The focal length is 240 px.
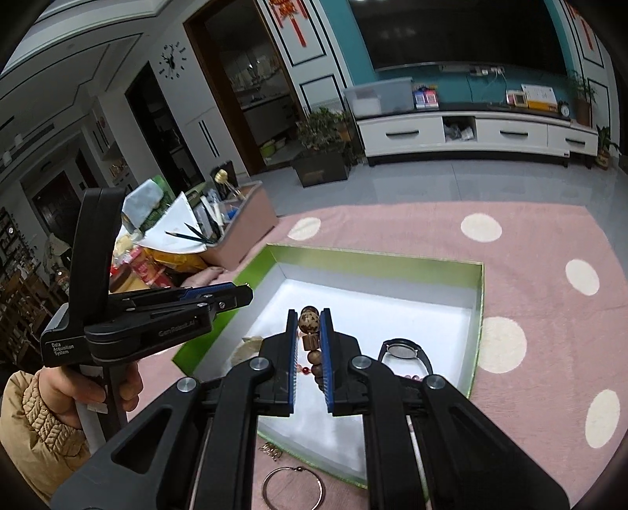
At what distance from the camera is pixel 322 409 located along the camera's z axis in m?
0.21

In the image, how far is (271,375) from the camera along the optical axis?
0.243 feet

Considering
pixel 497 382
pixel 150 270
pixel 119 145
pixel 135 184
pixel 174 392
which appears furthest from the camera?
pixel 135 184

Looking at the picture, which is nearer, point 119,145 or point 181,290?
point 181,290

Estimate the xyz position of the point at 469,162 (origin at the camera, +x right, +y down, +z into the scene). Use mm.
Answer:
(1122, -654, 1344)

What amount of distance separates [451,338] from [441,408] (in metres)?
0.20

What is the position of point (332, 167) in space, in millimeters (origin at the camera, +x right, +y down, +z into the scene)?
(154, -625, 1653)

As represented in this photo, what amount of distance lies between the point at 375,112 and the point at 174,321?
1740 millimetres

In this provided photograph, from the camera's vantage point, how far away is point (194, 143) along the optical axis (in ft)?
8.39

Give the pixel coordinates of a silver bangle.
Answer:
[293, 489]

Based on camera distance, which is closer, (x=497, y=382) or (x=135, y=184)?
(x=497, y=382)

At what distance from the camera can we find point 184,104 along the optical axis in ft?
7.14

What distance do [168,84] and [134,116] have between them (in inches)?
43.30

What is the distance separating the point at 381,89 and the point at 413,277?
61.94 inches

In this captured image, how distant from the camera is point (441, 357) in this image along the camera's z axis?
0.20 meters

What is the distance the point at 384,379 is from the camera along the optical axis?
6.6 cm

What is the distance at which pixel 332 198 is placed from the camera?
61.03 inches

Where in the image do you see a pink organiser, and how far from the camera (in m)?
[243,224], 0.461 m

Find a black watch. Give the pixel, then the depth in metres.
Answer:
(404,349), 0.206 metres

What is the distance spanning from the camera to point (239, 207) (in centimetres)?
48.8

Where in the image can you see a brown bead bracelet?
[309, 322]
